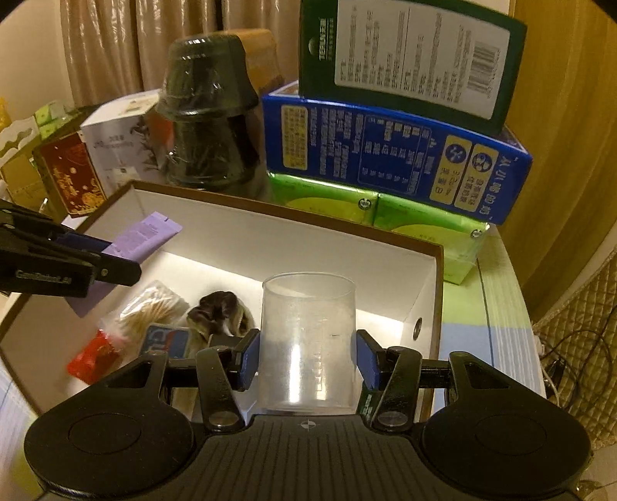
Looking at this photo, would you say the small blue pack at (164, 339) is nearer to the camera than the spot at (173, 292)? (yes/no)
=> Yes
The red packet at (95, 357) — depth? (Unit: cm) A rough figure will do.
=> Approx. 22 cm
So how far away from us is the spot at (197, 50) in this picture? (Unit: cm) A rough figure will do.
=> Approx. 21 cm
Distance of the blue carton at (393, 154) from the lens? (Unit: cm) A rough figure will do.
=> Approx. 26 cm
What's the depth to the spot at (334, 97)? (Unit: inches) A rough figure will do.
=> Approx. 9 in
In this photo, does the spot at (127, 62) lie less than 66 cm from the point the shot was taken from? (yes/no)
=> No
